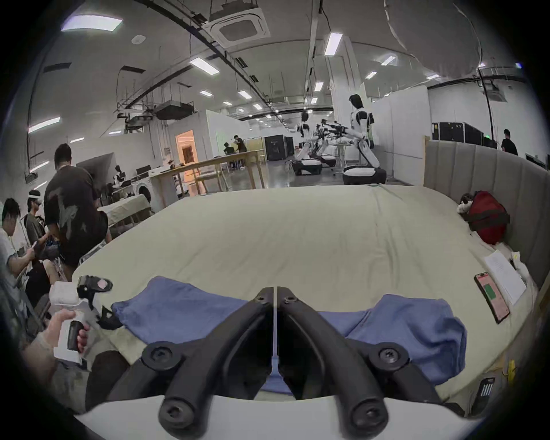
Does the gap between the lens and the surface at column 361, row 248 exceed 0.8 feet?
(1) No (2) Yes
2
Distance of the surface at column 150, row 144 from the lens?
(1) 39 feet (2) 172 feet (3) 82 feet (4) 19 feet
4
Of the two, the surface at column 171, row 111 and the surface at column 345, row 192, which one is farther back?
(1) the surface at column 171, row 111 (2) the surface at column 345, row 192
1
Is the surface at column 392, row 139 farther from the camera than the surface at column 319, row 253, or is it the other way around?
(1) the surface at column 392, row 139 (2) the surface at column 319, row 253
1
